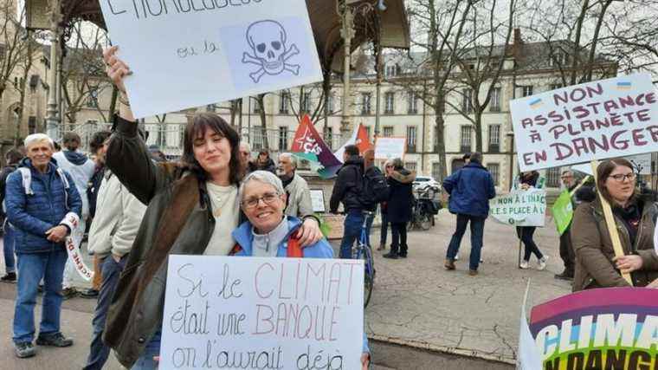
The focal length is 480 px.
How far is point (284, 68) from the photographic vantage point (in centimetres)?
220

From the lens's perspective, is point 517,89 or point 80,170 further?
point 517,89

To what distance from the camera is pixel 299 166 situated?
1141 cm

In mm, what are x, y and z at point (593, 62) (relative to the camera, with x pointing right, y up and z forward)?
(10159, 4689, 18547)

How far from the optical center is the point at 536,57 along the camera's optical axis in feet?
80.3

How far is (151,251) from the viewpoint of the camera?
1812 millimetres

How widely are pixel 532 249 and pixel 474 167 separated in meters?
1.89

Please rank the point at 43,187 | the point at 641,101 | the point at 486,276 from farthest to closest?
the point at 486,276, the point at 43,187, the point at 641,101

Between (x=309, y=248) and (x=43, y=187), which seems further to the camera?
(x=43, y=187)

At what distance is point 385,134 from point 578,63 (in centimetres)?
3051

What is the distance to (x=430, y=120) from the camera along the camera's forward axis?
166ft

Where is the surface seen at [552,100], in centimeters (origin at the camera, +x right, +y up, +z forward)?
(154, 58, 332)

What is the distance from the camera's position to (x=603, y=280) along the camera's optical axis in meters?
2.97

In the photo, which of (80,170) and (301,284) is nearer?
(301,284)

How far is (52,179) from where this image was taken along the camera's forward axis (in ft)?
13.9

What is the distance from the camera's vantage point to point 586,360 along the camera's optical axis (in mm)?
2217

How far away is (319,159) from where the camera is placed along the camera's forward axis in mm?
9109

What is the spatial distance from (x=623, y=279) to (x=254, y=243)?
7.75 feet

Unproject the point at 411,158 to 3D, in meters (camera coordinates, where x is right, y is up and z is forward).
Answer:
(8.88, 2.88, 51.88)

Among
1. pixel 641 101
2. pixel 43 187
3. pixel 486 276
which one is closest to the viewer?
pixel 641 101

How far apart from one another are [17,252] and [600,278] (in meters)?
4.43

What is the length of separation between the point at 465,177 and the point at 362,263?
6.31 m

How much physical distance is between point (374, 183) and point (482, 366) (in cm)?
297
